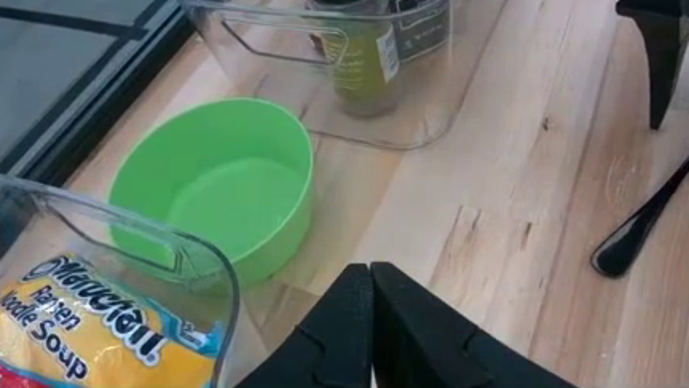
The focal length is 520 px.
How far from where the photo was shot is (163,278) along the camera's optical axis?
0.747ft

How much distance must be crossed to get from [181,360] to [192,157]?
175 mm

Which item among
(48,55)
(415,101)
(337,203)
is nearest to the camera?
(337,203)

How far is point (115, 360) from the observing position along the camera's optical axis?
0.176m

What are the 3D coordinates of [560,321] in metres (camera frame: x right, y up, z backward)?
(0.101, -0.060, -0.245)

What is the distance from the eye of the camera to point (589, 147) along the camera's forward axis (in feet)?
0.981

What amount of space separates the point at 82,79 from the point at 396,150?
2059 millimetres

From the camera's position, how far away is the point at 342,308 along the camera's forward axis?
8.2 centimetres

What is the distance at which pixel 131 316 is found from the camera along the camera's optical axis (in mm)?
185

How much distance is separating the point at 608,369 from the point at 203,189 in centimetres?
24.6

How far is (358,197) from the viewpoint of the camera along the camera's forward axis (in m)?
0.311

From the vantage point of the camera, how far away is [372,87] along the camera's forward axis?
31.8 centimetres

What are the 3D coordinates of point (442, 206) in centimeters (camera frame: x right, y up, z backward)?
(5.5, -0.7, -29.5)

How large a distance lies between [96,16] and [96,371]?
8.224ft

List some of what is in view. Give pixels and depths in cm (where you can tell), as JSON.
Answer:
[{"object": "ramen soup packet", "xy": [55, 347], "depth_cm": 17.9}, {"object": "clear bin", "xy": [7, 203]}, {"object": "green bowl", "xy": [216, 190], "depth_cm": 33.1}]

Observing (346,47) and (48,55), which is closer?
(346,47)

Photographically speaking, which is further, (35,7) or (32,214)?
(35,7)

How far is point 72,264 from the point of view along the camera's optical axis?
0.734 feet
